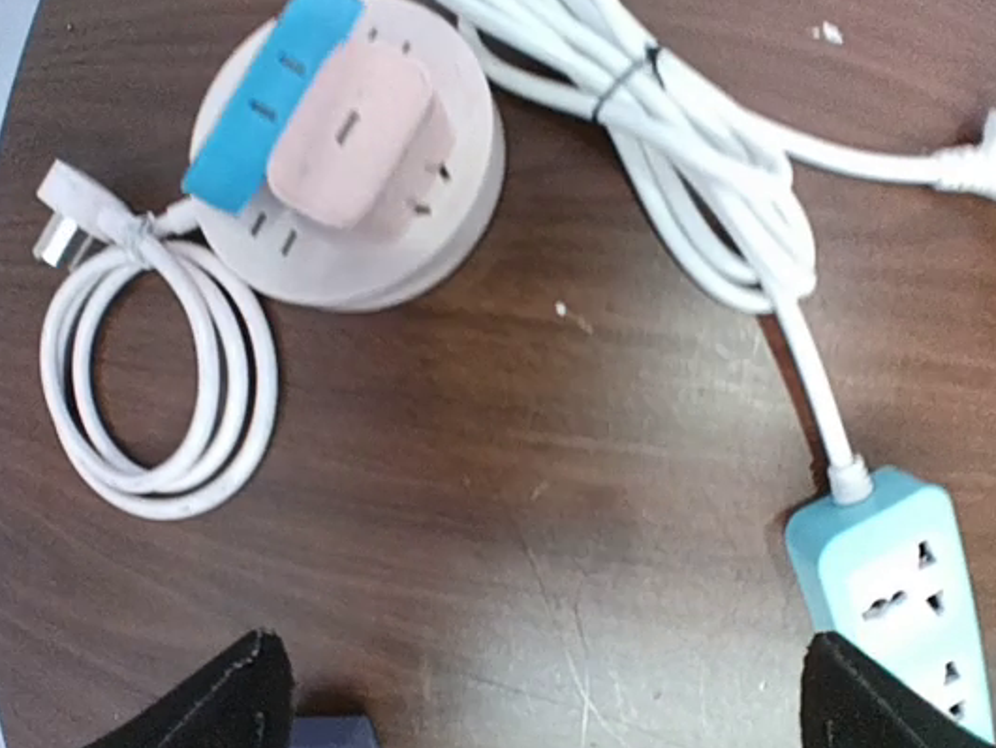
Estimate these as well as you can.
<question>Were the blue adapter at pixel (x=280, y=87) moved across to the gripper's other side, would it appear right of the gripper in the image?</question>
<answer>Yes.</answer>
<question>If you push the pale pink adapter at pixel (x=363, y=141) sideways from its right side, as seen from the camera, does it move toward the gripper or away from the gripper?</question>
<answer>Away from the gripper.</answer>
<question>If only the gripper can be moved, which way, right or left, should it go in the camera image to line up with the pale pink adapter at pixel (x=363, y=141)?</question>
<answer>Left.</answer>
